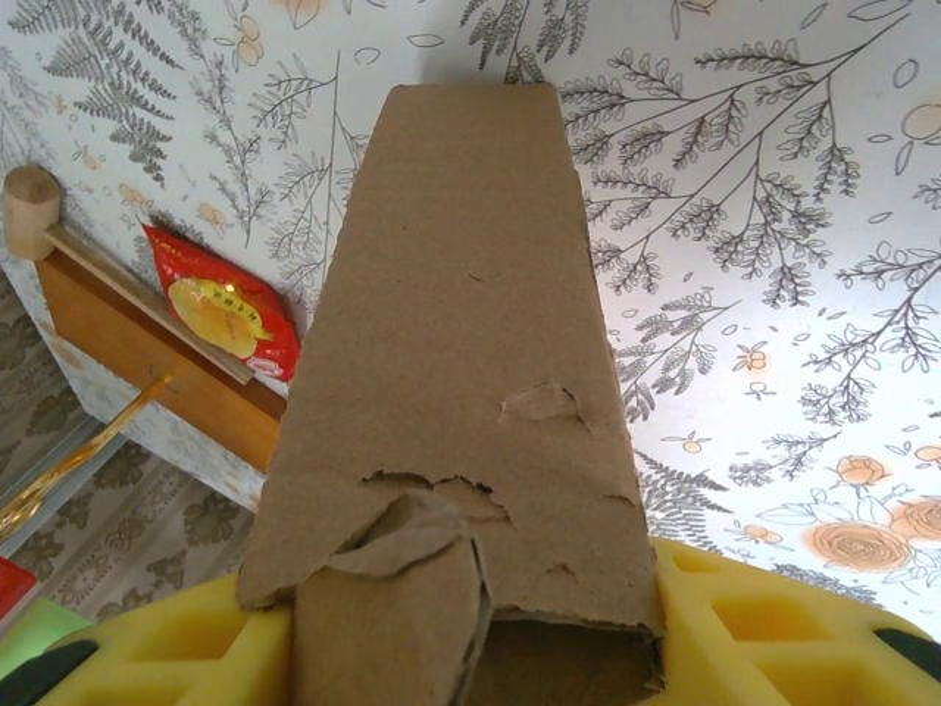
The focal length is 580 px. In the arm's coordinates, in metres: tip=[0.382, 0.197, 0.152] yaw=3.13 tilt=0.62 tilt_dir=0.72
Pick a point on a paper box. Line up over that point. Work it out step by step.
Paper box: pixel (456, 383)
Where the gripper would land: (685, 169)
Error right in the image ≈ -0.011 m
Error up in the image ≈ 0.025 m, ignoring height (the point only appears below the landing spot because of the viewpoint)
Image right, in the arm's axes = (cos(yaw), sin(yaw)) = (cos(3.13), sin(3.13)) = (-1.000, 0.012)
Image up, in the arm's axes = (-sin(yaw), cos(yaw)) = (-0.012, -1.000)
Move = error right × image right + error up × image up = -0.011 × (-1.000, 0.012) + 0.025 × (-0.012, -1.000) = (0.011, -0.025) m
New position = tip + move = (0.382, 0.197) + (0.011, -0.025) = (0.393, 0.172) m
Distance to move = √(0.011² + (-0.025)²) = 0.027 m
Lined up before moving (within 0.02 m)? 0.027 ≥ 0.02, so no
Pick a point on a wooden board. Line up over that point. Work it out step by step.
Wooden board: pixel (240, 415)
Where the gripper would land: (685, 169)
Error right in the image ≈ -0.257 m
Error up in the image ≈ -0.254 m
Image right, in the arm's axes = (cos(yaw), sin(yaw)) = (cos(3.13), sin(3.13)) = (-1.000, 0.012)
Image up, in the arm's axes = (-sin(yaw), cos(yaw)) = (-0.012, -1.000)
Move = error right × image right + error up × image up = -0.257 × (-1.000, 0.012) + (-0.254) × (-0.012, -1.000) = (0.260, 0.251) m
New position = tip + move = (0.382, 0.197) + (0.260, 0.251) = (0.642, 0.448) m
Distance to move = √(0.260² + 0.251²) = 0.361 m
Lined up before moving (within 0.02 m)? 0.361 ≥ 0.02, so no
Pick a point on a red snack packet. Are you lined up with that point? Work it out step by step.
Red snack packet: pixel (224, 302)
Where the gripper would land: (685, 169)
Error right in the image ≈ -0.225 m
Error up in the image ≈ -0.131 m
Image right, in the arm's axes = (cos(yaw), sin(yaw)) = (cos(3.13), sin(3.13)) = (-1.000, 0.012)
Image up, in the arm's axes = (-sin(yaw), cos(yaw)) = (-0.012, -1.000)
Move = error right × image right + error up × image up = -0.225 × (-1.000, 0.012) + (-0.131) × (-0.012, -1.000) = (0.227, 0.128) m
New position = tip + move = (0.382, 0.197) + (0.227, 0.128) = (0.609, 0.325) m
Distance to move = √(0.227² + 0.128²) = 0.261 m
Lined up (within 0.02 m)? 0.261 ≥ 0.02, so no
